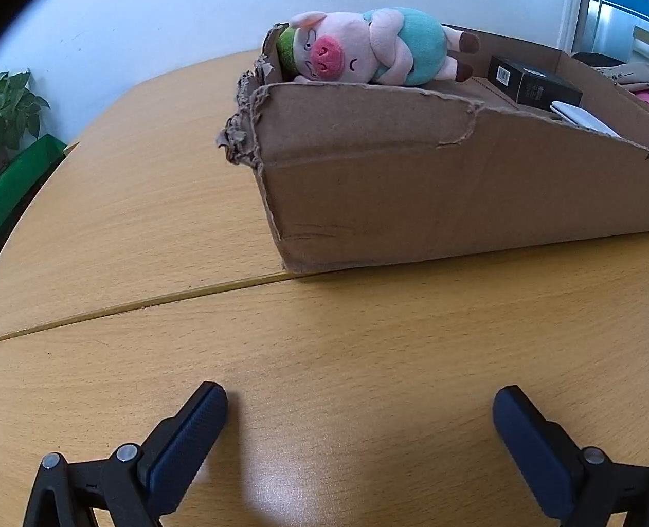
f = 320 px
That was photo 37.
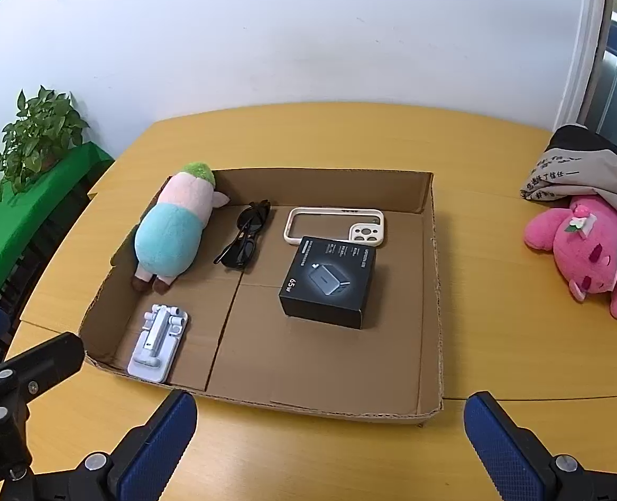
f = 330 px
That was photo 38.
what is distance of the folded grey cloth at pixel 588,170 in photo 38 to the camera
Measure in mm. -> Roughly 396 millimeters.
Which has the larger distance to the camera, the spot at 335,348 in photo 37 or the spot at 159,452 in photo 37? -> The spot at 335,348 in photo 37 is the farther one.
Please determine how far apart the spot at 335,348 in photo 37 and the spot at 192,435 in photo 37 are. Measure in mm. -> That's roughly 66 millimeters.
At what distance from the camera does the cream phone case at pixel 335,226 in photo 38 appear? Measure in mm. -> It's about 506 millimeters away.
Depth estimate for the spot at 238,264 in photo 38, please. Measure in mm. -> The camera is 464 millimeters from the spot at 238,264 in photo 38.
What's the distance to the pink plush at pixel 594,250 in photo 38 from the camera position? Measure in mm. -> Close to 325 millimeters.
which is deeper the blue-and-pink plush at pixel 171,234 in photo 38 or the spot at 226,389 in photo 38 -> I'd go with the blue-and-pink plush at pixel 171,234 in photo 38.
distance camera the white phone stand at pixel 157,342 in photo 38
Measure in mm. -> 378 millimeters.
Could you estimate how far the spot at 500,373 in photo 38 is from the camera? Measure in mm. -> It's roughly 325 millimeters from the lens.
